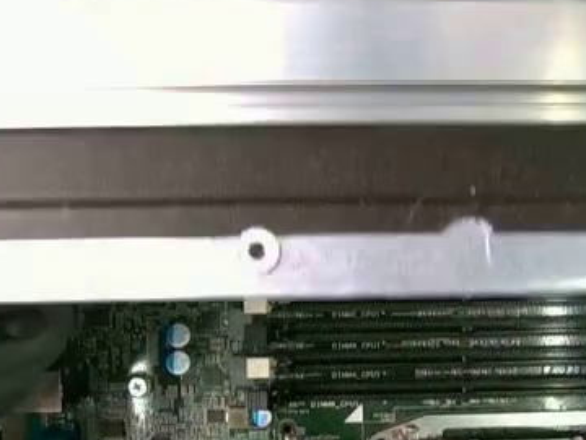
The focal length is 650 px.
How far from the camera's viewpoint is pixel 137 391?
8.33 inches

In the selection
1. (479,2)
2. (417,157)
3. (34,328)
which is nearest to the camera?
(417,157)

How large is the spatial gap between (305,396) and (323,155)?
0.157 m

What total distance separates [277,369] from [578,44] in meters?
0.168

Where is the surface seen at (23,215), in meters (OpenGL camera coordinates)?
(-0.028, 0.000, -0.069)

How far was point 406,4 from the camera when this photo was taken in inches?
9.84

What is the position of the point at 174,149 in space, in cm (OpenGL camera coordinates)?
(-1.2, 0.7, -6.9)

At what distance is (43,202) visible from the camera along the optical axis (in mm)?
69

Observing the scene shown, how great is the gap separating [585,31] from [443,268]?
0.715ft

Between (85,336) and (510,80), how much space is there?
0.182 metres

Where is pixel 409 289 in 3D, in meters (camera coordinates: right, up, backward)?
(0.013, -0.008, -0.069)

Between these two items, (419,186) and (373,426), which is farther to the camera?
(373,426)

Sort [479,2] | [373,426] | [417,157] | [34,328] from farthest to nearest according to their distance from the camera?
[479,2], [373,426], [34,328], [417,157]

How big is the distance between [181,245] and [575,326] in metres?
0.183

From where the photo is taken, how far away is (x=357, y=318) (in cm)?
21.5

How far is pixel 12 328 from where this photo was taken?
13.5 centimetres

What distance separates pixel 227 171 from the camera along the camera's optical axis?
69 mm

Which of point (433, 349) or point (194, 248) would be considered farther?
point (433, 349)

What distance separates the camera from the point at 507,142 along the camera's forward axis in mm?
68

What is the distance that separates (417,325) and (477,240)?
0.150 metres

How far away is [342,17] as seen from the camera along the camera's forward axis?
0.821 ft

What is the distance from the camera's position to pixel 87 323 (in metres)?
0.216
